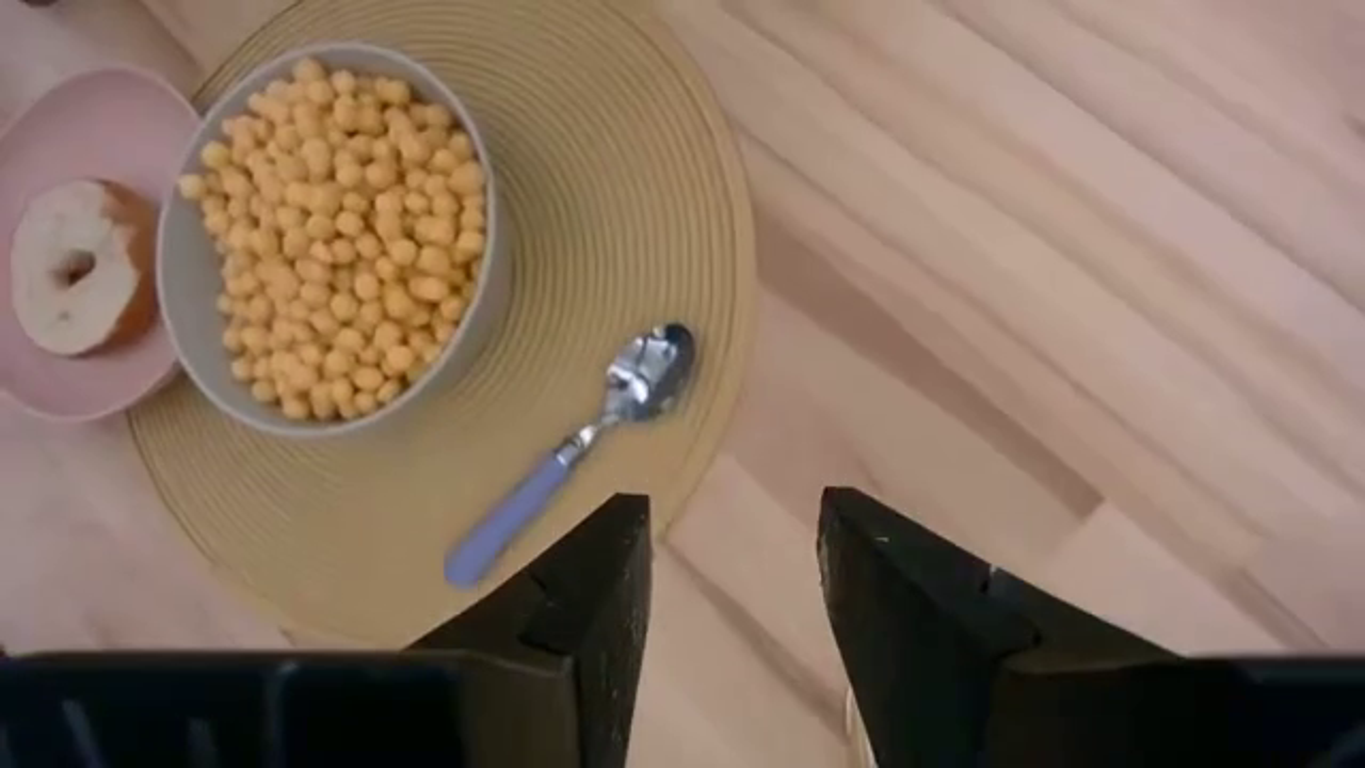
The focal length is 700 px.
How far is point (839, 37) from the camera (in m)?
0.313
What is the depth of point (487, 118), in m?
0.354
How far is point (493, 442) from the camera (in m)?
0.337
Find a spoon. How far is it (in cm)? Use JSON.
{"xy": [651, 365], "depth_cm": 30.5}
